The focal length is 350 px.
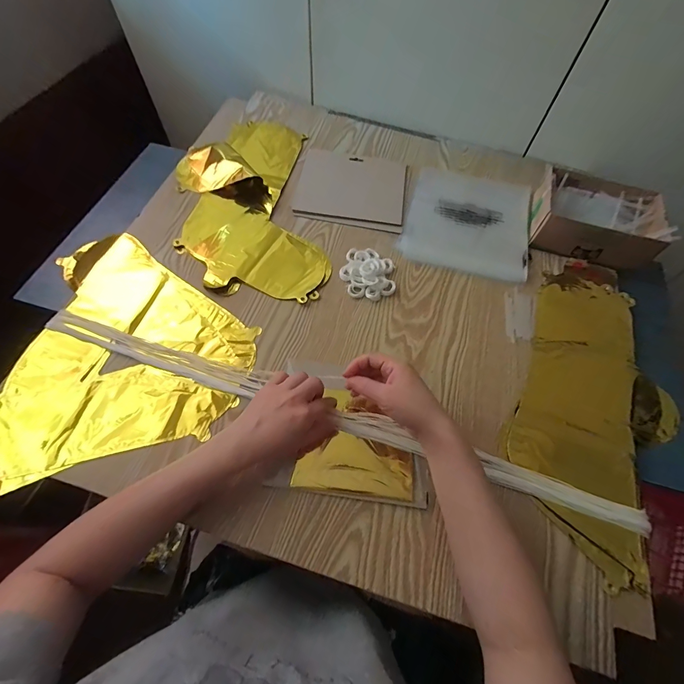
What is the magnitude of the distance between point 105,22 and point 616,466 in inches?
58.25

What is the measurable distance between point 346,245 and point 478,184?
30.0cm

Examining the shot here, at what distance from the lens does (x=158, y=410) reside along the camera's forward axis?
0.442m

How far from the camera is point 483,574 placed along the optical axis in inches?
12.80

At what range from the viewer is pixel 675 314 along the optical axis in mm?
901

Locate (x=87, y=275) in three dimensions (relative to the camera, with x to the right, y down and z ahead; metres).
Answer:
(-0.393, -0.102, 0.537)

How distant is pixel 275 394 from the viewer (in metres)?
0.387

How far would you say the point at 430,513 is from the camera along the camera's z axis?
15.84 inches

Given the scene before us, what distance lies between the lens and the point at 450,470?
1.149ft

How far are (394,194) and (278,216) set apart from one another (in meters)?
0.219

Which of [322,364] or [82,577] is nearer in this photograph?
[82,577]

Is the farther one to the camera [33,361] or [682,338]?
[682,338]

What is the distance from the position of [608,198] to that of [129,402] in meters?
0.813

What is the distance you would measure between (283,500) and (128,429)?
21.3 cm

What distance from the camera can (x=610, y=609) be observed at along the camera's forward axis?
0.370m

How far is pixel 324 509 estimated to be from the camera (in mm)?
399

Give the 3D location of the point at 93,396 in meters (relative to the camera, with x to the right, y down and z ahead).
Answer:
(-0.317, 0.069, 0.443)

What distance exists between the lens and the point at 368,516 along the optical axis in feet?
1.301

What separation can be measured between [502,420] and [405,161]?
0.528 m

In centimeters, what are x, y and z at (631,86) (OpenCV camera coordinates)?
(62.8, -55.4, 75.4)

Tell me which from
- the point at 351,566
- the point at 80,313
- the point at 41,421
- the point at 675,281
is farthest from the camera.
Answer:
the point at 675,281

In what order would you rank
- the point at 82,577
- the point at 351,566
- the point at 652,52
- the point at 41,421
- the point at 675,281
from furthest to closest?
the point at 675,281 > the point at 652,52 > the point at 41,421 > the point at 351,566 > the point at 82,577

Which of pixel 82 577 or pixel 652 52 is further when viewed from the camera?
pixel 652 52
